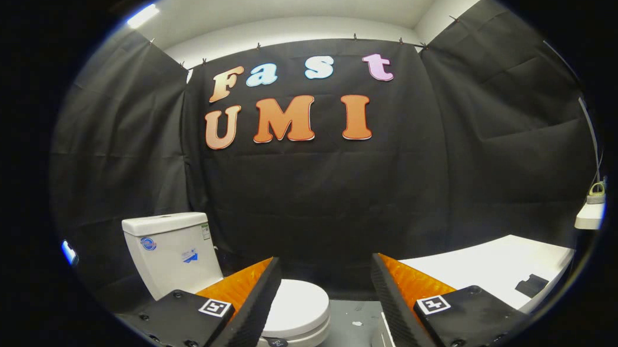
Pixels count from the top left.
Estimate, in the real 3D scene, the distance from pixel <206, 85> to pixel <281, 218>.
about 1.68 m

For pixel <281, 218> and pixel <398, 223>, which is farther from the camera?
pixel <281, 218>

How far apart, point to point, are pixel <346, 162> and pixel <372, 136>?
about 0.27 m

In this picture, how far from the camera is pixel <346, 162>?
about 1.25 m

